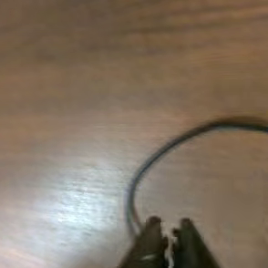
**Question:** How far away does the charger at <249, 129> sit from the point where this was shot, in millimetres? Answer in a sentence.
**Answer:** The charger at <249, 129> has a depth from the camera of 201 mm.

**Question:** 290 mm — is the surface at <199, 148> closer than that to the camera?
**Answer:** yes

**Question:** The surface at <217, 53> is how far from the camera, in millimetres? Answer in a sentence.
**Answer:** The camera sees the surface at <217, 53> at a depth of 202 mm.

**Question:** Which object lies further away from the lens, the surface at <14, 38> or the surface at <167, 58>? Answer in a sentence.
**Answer:** Between the surface at <167, 58> and the surface at <14, 38>, the one that lies farther from the camera is the surface at <14, 38>.

**Question:** 300 mm: is the surface at <170, 48> farther than that from the camera?
**Answer:** no

**Question:** depth from camera for the surface at <126, 193>
Use millimetres. Answer in a sentence.
**Answer:** The surface at <126, 193> appears at a camera distance of 278 mm.

**Question:** I want to know how far the surface at <119, 148> is from the camera. Use millimetres. Answer in a sentence.
**Answer:** Along the camera's viewing axis, the surface at <119, 148> is 270 mm out.

